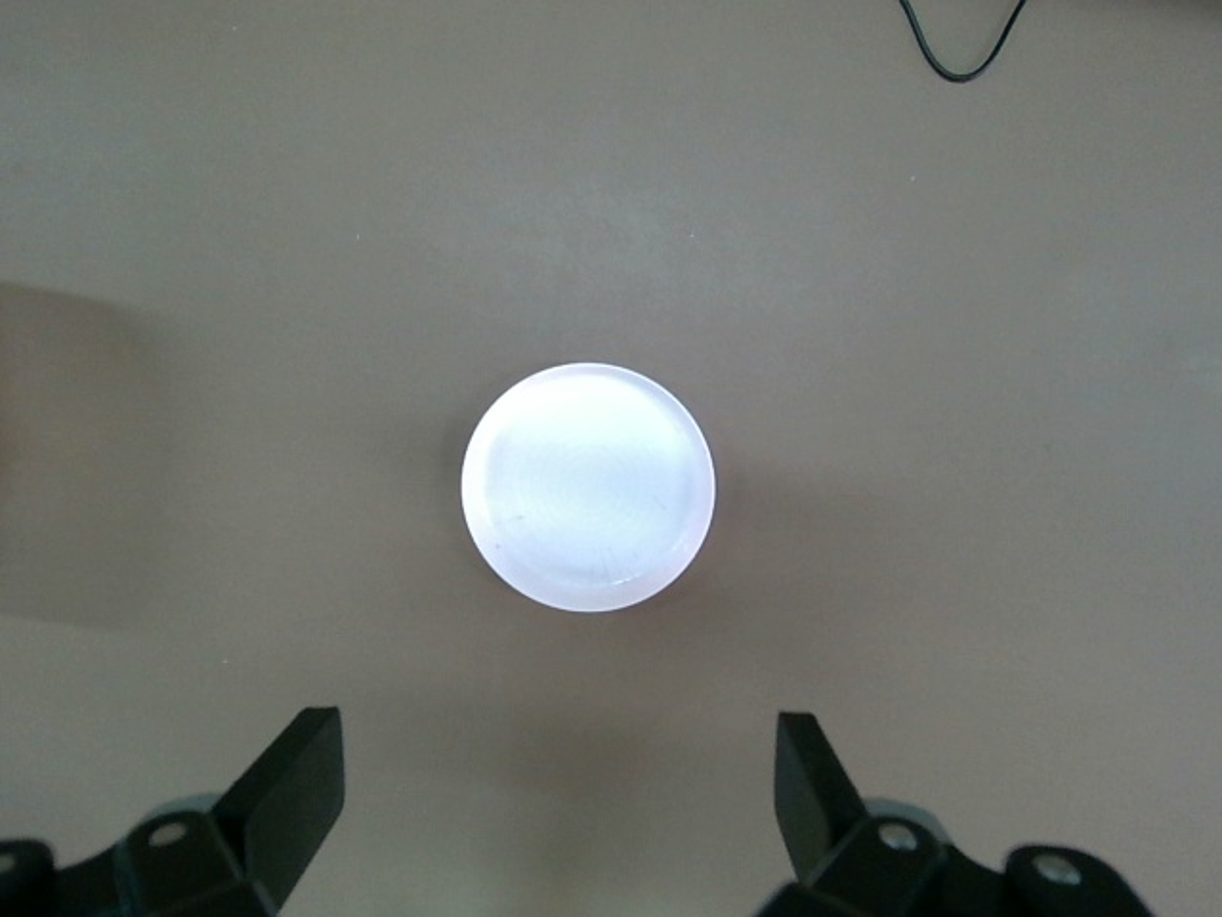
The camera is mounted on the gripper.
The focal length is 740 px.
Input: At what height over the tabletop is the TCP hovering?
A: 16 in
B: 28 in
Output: A
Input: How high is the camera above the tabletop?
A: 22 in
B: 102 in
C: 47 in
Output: A
